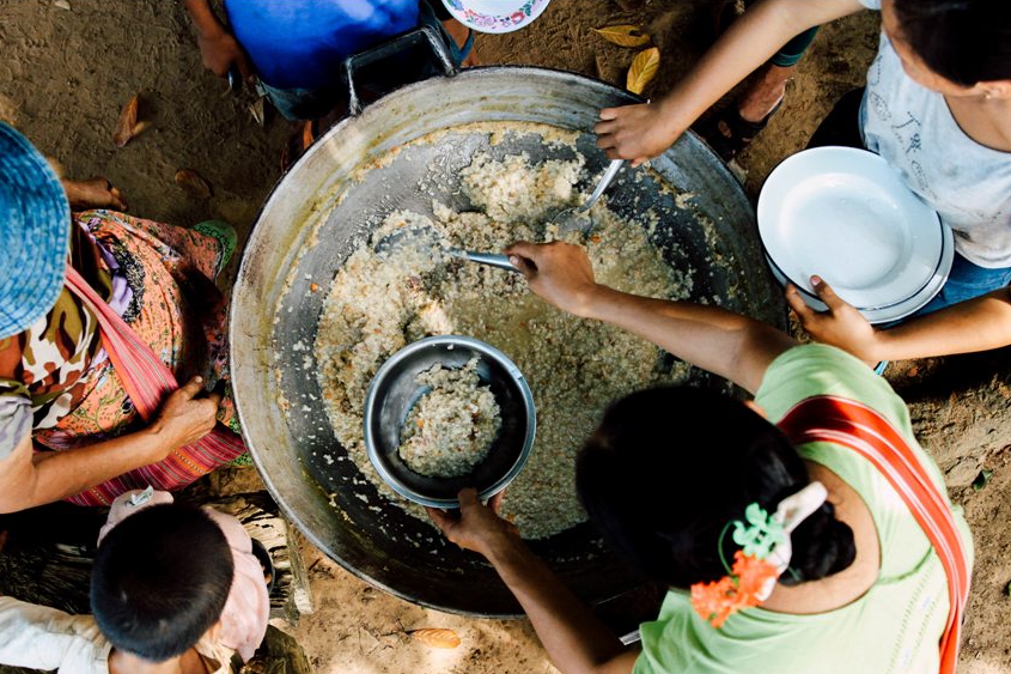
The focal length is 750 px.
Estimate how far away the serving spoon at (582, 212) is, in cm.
211.8
